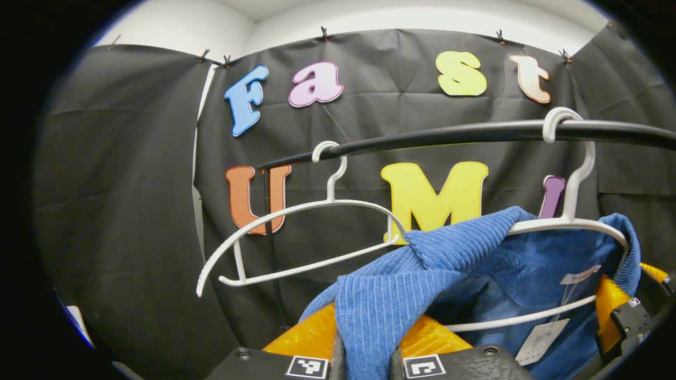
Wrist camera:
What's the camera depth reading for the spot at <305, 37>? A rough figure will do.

The camera is 77 centimetres from the spot at <305, 37>.

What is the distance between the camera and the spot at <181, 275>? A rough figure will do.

Roughly 66 centimetres from the viewpoint.

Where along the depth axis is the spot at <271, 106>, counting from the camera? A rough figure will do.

77 centimetres from the camera.

